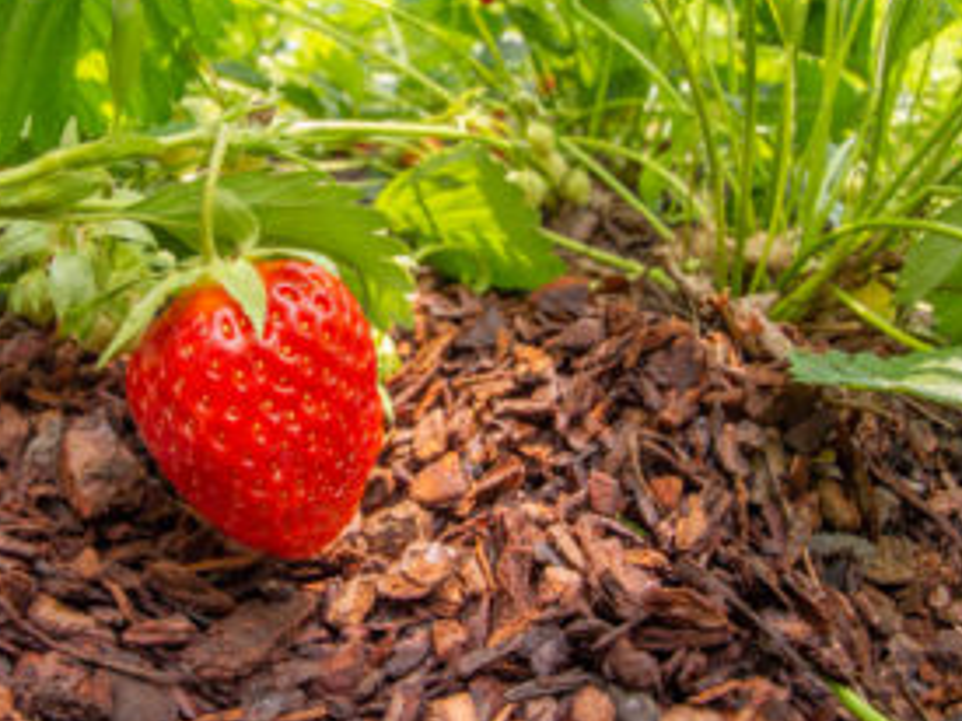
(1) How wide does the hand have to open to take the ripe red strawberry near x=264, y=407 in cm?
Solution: Probably around 3.6 centimetres.
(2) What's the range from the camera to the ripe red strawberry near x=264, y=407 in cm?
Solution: I'd estimate 20.9 centimetres.
